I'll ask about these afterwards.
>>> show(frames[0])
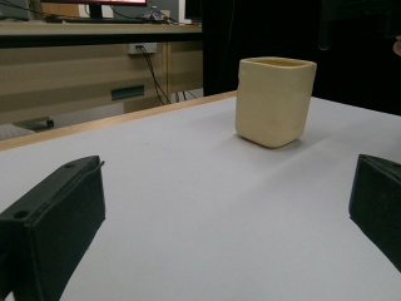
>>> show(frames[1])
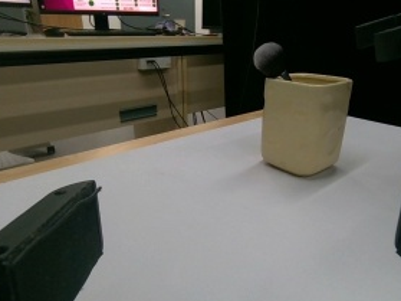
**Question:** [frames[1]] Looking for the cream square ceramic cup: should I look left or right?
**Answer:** Right

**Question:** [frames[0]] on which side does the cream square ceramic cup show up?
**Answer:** Right

